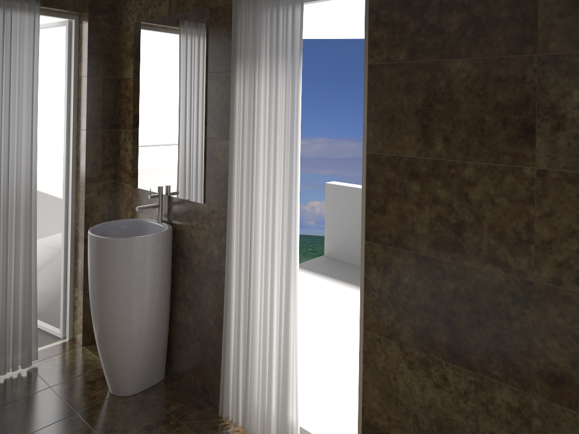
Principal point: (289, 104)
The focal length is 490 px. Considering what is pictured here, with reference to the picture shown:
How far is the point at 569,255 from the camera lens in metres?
1.47

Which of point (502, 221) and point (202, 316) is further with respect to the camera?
point (202, 316)

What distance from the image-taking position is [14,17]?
9.45 ft

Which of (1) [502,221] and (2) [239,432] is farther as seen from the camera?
(2) [239,432]

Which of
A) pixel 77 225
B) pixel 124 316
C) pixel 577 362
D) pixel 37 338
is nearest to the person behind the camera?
pixel 577 362

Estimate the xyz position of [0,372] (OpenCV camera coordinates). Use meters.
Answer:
(-1.67, 1.54, 2.82)

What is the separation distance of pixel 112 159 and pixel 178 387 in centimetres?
149

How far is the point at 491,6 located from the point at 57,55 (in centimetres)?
292

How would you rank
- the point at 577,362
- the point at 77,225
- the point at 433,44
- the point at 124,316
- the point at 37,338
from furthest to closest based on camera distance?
1. the point at 77,225
2. the point at 37,338
3. the point at 124,316
4. the point at 433,44
5. the point at 577,362

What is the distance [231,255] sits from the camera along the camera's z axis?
2459 millimetres

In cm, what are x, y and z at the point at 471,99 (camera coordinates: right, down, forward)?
(63, -2, 168)

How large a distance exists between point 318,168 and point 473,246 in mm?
15101

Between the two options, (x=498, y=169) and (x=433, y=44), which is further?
(x=433, y=44)

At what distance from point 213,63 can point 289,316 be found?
1.33 m

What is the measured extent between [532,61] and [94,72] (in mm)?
2697

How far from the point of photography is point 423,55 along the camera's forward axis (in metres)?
1.81

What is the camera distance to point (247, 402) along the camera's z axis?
7.70 ft

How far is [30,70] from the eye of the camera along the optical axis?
293 centimetres

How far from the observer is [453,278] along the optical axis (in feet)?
5.64

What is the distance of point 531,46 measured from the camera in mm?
1554

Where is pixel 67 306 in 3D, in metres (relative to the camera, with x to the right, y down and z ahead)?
(-1.51, 1.37, 3.32)

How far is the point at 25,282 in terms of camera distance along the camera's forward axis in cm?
291

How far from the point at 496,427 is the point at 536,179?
0.84 metres
